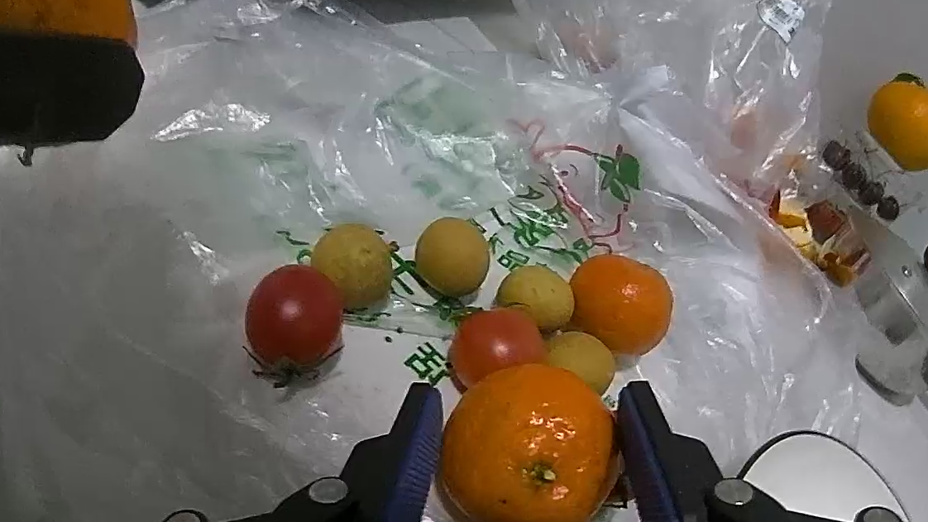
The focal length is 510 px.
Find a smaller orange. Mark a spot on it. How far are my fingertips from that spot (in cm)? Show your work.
Where the fingertips would meet: pixel (532, 401), depth ≈ 12.9 cm
Smaller orange: pixel (620, 296), depth ≈ 17.4 cm
Forward = object depth - fingertip depth = 17.4 - 12.9 = 4.5 cm
Right of the fingertips ≈ 3.1 cm
Down from the fingertips ≈ -2.4 cm
Straight-line distance = sqrt(forward^2 + right^2 + down^2) = sqrt(4.5^2 + 3.1^2 + (-2.4)^2) = 6.0 cm
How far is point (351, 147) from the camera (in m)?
0.194
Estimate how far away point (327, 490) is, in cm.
7.3
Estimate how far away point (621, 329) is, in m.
0.173
